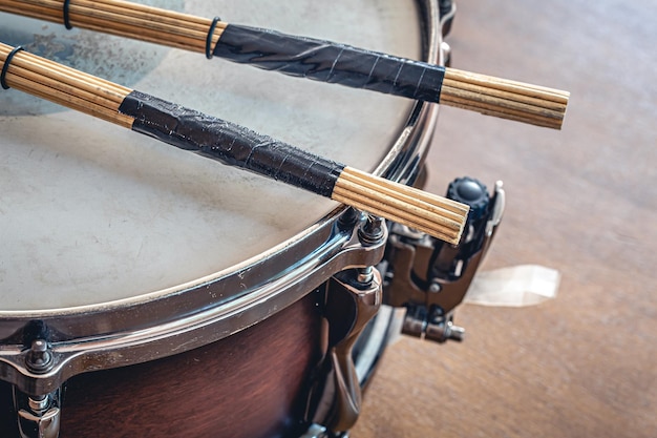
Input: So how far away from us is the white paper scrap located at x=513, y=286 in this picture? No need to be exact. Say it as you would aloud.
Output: Sixty-four centimetres.
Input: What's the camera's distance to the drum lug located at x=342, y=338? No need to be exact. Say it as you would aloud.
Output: Fifty-five centimetres.
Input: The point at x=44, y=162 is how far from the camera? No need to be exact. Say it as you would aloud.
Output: Fifty-one centimetres.
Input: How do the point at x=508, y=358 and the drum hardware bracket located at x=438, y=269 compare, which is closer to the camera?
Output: The drum hardware bracket located at x=438, y=269.
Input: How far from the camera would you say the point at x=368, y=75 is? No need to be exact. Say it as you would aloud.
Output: Fifty-three centimetres.
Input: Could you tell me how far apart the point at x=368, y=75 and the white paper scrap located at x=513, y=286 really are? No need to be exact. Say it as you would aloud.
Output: Fifteen centimetres.
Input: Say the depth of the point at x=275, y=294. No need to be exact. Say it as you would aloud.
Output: Fifty centimetres.
